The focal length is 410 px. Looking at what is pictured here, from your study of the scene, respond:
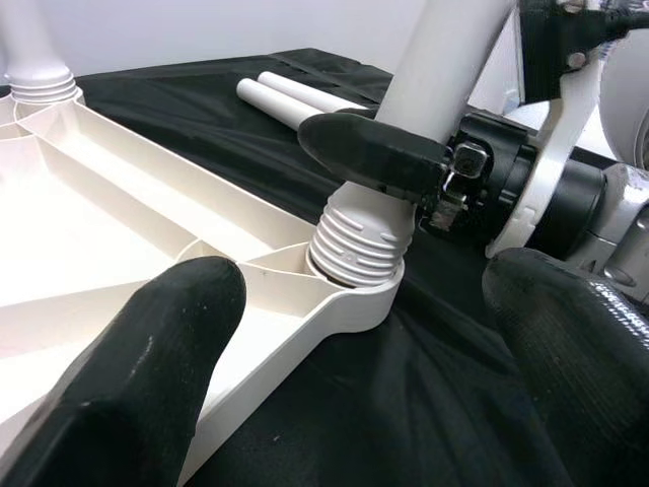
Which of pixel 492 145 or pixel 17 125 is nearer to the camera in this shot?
pixel 492 145

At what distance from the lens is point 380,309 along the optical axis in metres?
0.218

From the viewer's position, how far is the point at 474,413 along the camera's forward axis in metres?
0.195

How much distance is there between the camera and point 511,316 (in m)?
0.087

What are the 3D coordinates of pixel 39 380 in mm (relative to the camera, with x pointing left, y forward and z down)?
(117, 165, 56)

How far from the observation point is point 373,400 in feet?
0.635

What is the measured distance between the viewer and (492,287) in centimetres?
9.6

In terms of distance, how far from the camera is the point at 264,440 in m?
0.172

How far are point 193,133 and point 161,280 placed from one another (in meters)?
0.309

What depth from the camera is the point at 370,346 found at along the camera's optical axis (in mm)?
217

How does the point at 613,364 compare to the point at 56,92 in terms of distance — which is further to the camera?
the point at 56,92

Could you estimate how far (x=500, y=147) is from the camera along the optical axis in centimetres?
16.1

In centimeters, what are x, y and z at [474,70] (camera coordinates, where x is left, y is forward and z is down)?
(-5.5, 15.6, -6.5)

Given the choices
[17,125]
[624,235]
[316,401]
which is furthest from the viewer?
[17,125]

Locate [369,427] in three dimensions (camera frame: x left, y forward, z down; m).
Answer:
(-0.018, 0.184, 0.083)

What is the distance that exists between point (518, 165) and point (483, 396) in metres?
0.115

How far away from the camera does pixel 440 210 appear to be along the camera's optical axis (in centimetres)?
17.0

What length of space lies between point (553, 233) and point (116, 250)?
0.742ft

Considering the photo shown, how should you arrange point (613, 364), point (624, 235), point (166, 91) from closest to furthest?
point (613, 364) < point (624, 235) < point (166, 91)

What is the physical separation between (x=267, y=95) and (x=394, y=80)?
27.4 cm

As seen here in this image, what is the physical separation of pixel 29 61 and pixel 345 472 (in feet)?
1.098

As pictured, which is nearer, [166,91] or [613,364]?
[613,364]

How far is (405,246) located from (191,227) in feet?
0.439
